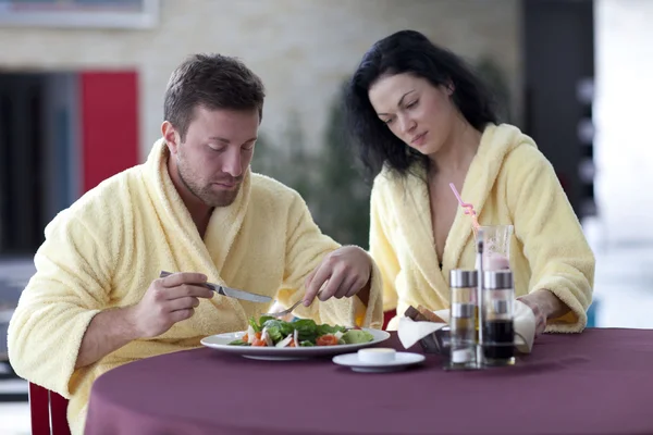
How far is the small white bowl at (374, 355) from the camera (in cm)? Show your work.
Opposite edges: (357, 355), (395, 355)
Real size: about 4.9 cm
Size in the image = 395 - 357 = 38 px
Focal length: about 1600 px
Depth = focal length * real size / size in the image = 1600 * 4.9 / 38 = 206.3 cm
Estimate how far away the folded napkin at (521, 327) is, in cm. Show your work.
Opposite edges: (397, 322), (535, 327)
Real size: about 18.4 cm
Size in the image = sqrt((535 - 397)^2 + (327 - 322)^2) = 138 px
Depth = focal length * real size / size in the image = 1600 * 18.4 / 138 = 213.3 cm
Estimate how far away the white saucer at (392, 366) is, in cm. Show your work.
Opposite edges: (332, 362), (425, 360)
Real size: about 11.9 cm
Size in the image = sqrt((425 - 332)^2 + (362 - 360)^2) = 93 px
Depth = focal length * real size / size in the image = 1600 * 11.9 / 93 = 204.7 cm
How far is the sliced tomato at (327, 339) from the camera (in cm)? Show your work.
Opposite edges: (316, 340), (338, 339)
Real size: about 3.1 cm
Size in the image = sqrt((338 - 316)^2 + (340 - 339)^2) = 22 px
Depth = focal length * real size / size in the image = 1600 * 3.1 / 22 = 225.5 cm
